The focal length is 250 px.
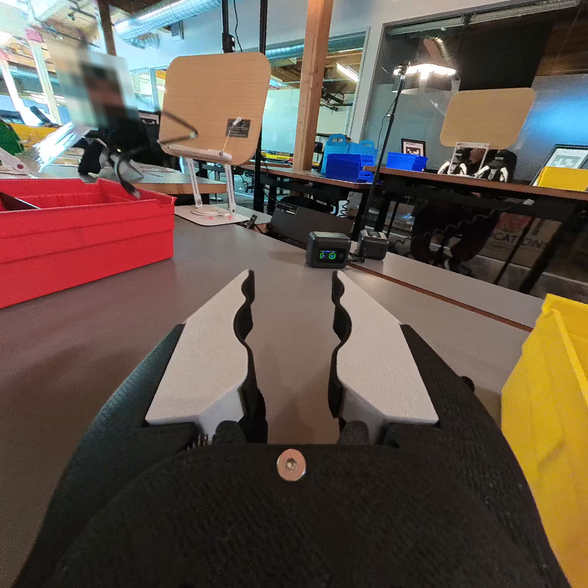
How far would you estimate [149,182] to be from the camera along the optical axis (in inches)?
27.65

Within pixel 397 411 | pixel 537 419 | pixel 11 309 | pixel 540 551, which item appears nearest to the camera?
pixel 540 551

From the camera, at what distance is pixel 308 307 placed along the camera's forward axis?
34.7cm

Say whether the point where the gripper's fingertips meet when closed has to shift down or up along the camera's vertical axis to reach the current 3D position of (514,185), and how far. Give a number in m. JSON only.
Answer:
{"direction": "up", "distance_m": 0.510}

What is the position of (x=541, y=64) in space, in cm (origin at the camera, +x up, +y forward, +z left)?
(229.7, 246.8, -247.7)

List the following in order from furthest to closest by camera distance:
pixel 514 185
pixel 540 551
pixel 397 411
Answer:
pixel 514 185, pixel 397 411, pixel 540 551

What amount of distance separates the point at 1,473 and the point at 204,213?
65.7 cm

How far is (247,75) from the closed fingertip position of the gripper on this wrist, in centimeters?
64.2

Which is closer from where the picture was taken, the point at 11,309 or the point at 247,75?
the point at 11,309

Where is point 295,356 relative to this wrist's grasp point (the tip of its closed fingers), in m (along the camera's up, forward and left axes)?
(-0.079, 0.105, -0.002)

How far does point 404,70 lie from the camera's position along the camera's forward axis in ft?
4.264

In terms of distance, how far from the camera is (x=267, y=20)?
3.849 m

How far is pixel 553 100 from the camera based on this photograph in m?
2.471

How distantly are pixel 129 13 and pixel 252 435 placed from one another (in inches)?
294.24

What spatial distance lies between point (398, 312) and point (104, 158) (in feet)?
3.025

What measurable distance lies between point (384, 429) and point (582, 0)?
426.0 cm

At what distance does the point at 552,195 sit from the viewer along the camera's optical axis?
3.848ft

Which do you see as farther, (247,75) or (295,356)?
(247,75)

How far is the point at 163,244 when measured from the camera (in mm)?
408

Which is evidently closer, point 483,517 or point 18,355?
point 483,517

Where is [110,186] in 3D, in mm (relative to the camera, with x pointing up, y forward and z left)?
(200, 461, 343)

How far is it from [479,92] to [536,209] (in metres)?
0.624

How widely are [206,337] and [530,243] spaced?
4140 mm

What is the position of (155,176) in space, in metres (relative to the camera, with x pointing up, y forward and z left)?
(0.400, 0.842, 0.472)

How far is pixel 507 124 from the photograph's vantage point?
3.825ft

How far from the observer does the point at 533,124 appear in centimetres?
259.3

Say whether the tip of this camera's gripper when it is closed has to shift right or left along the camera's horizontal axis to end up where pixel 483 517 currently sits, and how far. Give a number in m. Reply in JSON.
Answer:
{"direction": "right", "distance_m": 0.034}
